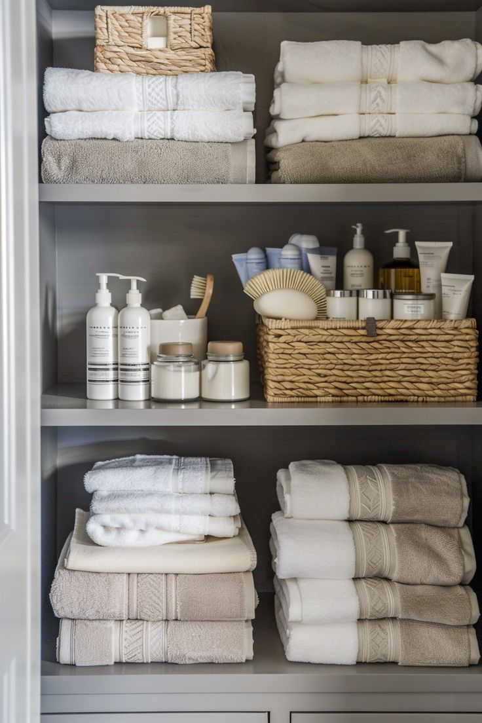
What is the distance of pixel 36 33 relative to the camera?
1258 millimetres

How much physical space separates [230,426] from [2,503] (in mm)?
589

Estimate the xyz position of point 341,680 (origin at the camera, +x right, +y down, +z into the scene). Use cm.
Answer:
(16, 52, 122)

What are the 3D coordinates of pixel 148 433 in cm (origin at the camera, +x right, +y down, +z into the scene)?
(-19, 15, 154)

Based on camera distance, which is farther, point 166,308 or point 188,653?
point 166,308

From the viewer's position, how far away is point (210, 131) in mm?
1283

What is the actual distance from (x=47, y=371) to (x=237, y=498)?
46 centimetres

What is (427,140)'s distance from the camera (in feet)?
4.25

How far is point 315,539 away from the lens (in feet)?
4.22

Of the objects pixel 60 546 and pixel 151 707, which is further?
pixel 60 546

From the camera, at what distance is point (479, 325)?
4.78 feet

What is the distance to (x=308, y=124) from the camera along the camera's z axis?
1.30 meters

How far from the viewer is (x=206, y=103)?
1277 millimetres

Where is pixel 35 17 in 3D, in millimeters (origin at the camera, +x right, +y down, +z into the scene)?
(-331, -553, 1205)

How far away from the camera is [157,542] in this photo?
4.21 feet

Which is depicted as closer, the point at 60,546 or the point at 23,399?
the point at 23,399

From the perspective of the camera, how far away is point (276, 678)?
122 centimetres

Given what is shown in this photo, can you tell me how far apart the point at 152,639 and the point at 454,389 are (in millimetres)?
668

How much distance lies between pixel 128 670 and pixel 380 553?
0.47m

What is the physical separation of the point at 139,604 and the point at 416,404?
58cm

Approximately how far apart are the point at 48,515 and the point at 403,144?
36.9 inches
